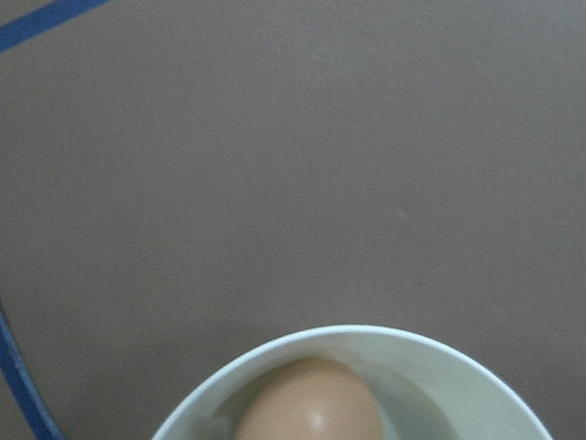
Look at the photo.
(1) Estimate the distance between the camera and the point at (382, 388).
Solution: 17.3 cm
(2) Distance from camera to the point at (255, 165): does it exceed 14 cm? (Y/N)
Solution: Y
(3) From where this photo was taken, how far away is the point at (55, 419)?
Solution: 17.2 cm
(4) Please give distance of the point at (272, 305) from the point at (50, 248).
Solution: 8.1 cm
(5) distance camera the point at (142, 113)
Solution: 19.7 cm
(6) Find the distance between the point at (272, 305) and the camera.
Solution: 18.6 cm
